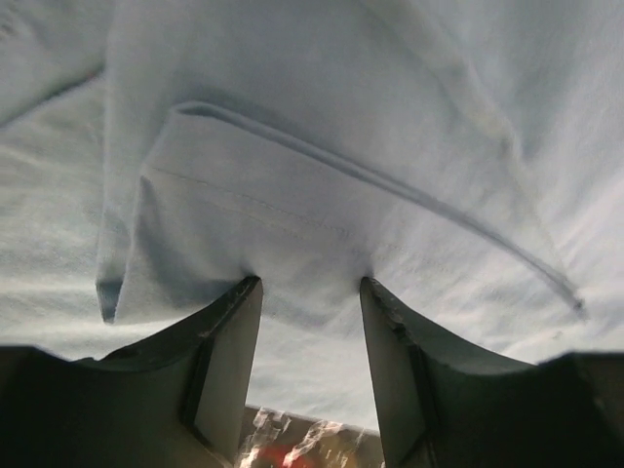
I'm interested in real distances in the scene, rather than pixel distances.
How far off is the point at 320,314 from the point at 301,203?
0.192 feet

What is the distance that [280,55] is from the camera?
0.094m

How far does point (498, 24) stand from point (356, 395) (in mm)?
186

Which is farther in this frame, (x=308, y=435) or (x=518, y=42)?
(x=308, y=435)

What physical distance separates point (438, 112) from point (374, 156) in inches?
0.89

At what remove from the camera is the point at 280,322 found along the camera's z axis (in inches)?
6.33

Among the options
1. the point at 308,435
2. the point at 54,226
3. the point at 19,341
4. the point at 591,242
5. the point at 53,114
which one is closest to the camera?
the point at 53,114

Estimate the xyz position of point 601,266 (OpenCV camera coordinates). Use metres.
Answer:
(0.135, 0.014, 0.177)

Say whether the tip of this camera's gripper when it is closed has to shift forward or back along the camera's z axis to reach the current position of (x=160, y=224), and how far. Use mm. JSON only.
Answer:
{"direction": "back", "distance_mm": 29}

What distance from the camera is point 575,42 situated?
10.7 cm

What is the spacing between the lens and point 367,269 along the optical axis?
5.89 inches

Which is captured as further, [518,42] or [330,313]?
[330,313]

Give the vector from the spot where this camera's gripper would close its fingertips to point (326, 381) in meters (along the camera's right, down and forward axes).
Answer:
(0.009, 0.056, 0.049)

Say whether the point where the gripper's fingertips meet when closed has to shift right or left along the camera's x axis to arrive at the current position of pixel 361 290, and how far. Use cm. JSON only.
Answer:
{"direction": "right", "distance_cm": 2.1}

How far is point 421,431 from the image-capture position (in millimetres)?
69

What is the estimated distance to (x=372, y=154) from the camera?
4.60 inches

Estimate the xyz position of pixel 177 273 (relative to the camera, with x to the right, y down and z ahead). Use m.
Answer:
(-0.047, 0.013, 0.133)

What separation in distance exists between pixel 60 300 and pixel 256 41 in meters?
0.113

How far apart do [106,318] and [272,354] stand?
0.235 ft

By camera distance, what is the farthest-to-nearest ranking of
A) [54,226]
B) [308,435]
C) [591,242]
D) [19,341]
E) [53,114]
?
1. [308,435]
2. [591,242]
3. [19,341]
4. [54,226]
5. [53,114]

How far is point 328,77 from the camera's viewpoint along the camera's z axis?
3.91 inches

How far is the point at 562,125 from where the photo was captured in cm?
12.4

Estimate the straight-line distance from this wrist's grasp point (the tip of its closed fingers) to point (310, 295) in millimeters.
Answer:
6

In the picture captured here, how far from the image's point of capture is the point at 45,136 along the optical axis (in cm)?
9.8

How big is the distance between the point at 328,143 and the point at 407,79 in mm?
28

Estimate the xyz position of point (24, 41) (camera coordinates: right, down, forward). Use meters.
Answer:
(-0.063, -0.043, 0.083)

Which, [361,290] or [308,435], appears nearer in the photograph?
[361,290]
